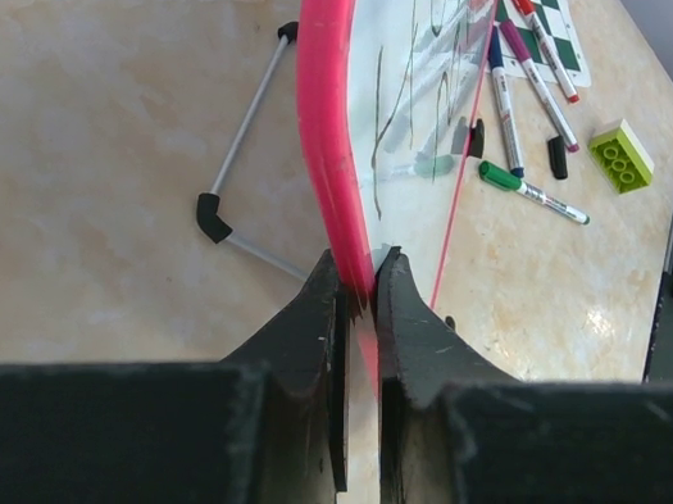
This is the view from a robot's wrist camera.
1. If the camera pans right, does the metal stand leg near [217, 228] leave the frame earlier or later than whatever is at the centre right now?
earlier
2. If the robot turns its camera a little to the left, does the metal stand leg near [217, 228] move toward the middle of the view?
yes
